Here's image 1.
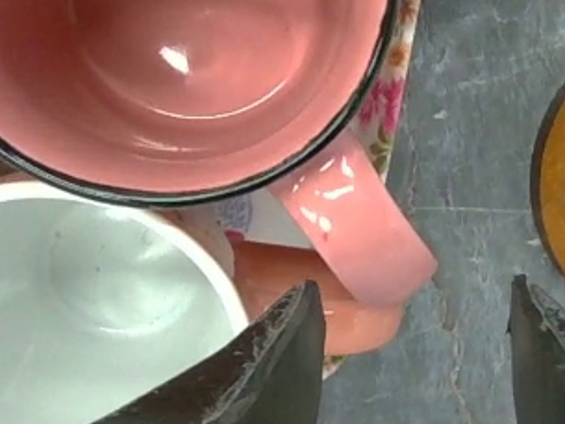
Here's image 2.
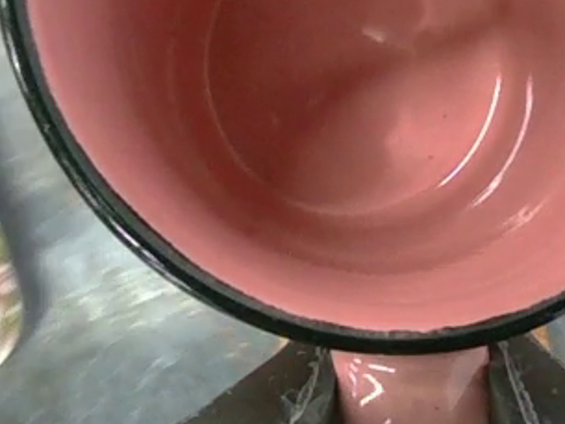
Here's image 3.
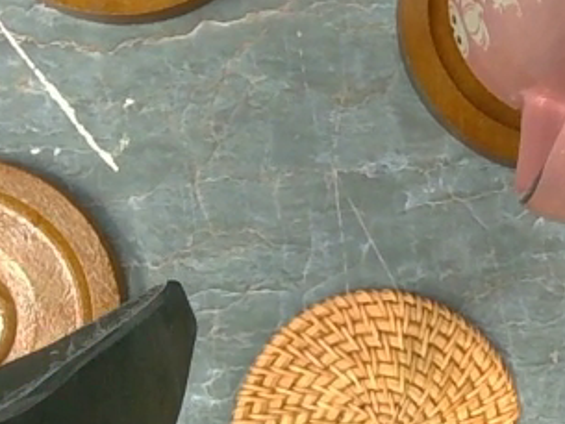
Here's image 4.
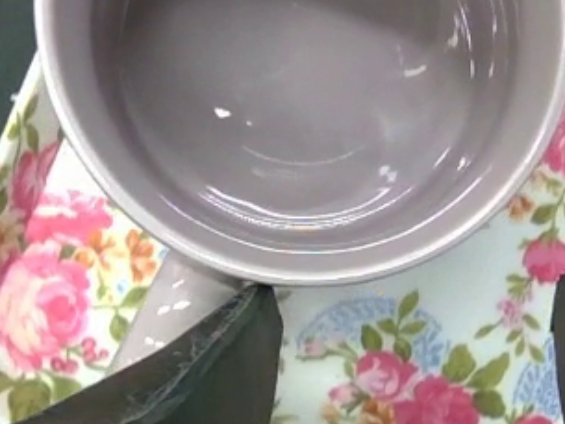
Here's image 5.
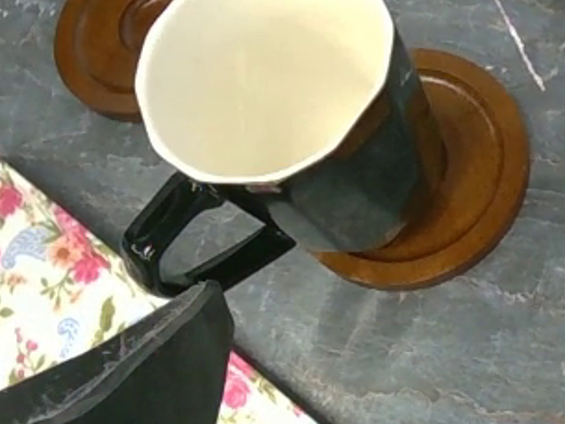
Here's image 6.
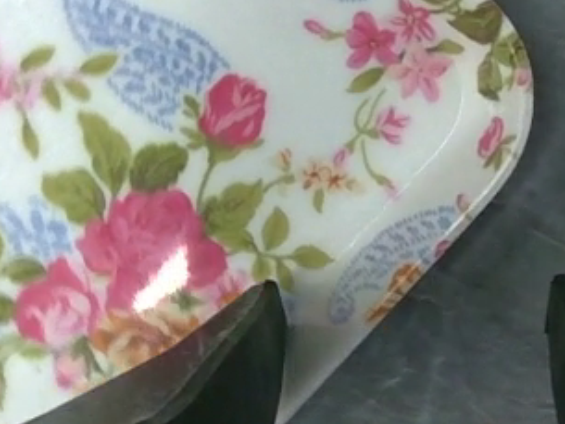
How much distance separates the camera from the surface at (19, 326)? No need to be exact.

16 centimeters

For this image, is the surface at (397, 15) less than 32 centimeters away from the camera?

yes

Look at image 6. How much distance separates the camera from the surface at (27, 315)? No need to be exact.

16 centimeters

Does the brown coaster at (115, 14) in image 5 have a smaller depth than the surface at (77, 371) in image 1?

no

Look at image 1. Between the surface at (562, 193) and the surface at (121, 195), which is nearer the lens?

the surface at (121, 195)

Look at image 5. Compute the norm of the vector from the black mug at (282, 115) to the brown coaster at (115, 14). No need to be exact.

23 centimeters

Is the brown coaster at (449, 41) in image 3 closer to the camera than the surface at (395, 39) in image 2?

no

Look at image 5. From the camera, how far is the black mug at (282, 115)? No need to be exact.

24 centimeters

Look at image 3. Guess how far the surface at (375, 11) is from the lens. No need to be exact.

29 centimeters

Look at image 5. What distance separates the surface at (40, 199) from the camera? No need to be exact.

40 centimeters

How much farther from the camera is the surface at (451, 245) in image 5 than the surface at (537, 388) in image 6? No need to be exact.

16 centimeters

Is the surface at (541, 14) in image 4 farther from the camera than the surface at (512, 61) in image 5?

no

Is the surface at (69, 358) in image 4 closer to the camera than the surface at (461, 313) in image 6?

no

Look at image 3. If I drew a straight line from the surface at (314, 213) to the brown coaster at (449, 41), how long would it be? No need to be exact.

8 centimeters

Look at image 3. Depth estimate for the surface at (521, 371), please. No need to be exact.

28 centimeters

